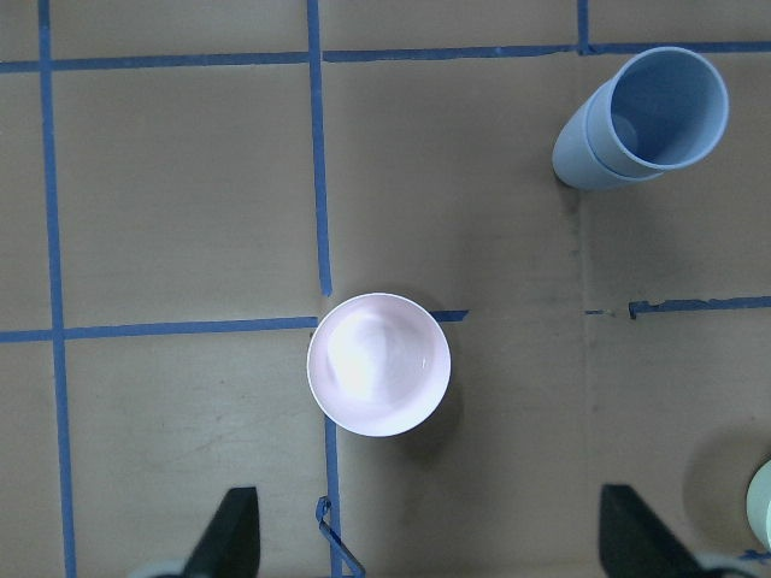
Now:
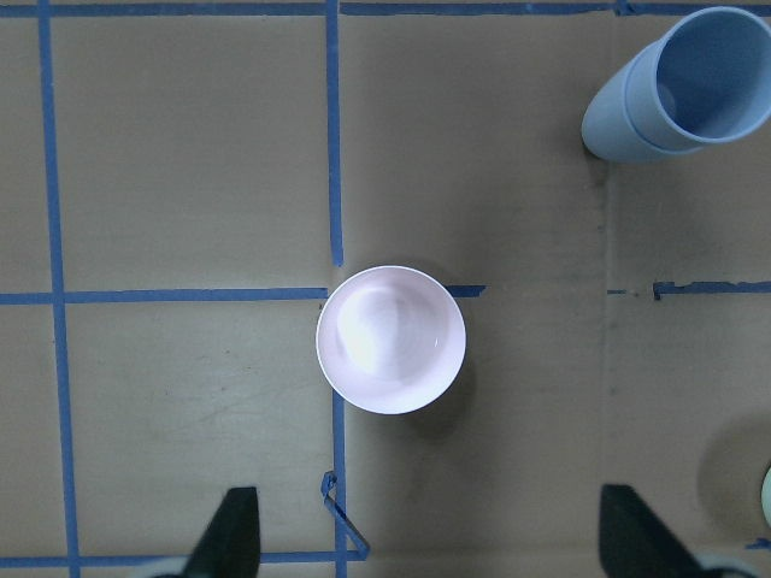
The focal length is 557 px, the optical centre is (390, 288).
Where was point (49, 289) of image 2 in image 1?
[50, 326]
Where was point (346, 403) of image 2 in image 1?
[338, 428]
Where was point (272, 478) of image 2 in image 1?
[268, 505]
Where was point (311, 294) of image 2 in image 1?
[302, 323]
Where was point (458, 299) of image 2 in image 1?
[442, 323]
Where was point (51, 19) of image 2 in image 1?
[52, 73]
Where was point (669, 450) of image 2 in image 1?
[653, 465]
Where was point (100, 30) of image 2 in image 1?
[99, 82]
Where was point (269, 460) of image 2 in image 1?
[264, 487]
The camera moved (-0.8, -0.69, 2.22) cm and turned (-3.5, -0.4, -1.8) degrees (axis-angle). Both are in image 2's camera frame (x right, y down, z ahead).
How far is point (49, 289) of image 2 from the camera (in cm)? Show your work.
In image 1: (50, 326)
Lens distortion: small
Without the rotation = (50, 326) rotated by (3.5, 0.4, 1.8) degrees = (55, 281)
Parallax in y = 281 − 289 = -8 px, too small to triangulate
Depth ≈ 47.8 cm
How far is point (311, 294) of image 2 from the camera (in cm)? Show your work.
In image 1: (302, 323)
Lens distortion: small
Without the rotation = (302, 323) rotated by (3.5, 0.4, 1.8) degrees = (306, 286)
Parallax in y = 286 − 294 = -8 px, too small to triangulate
Depth ≈ 48.3 cm
